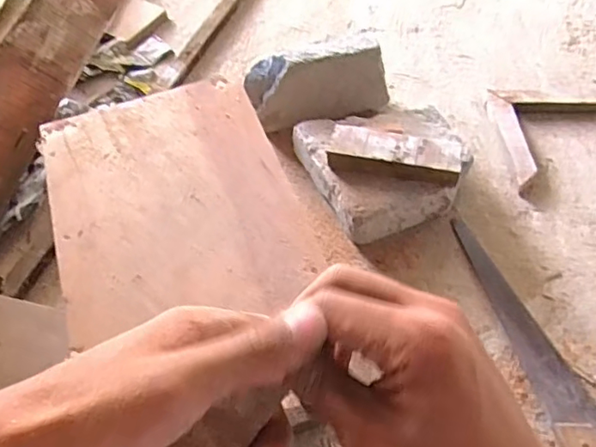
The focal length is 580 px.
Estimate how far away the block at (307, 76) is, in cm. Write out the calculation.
Opposite edges: (248, 96), (383, 68)
Real span ≈ 21.1 cm
Apparent span = sqrt((383 - 248)^2 + (96 - 68)^2) = 138 px
Depth = focal length * real span / apparent span = 580 * 21.1 / 138 = 88.7 cm
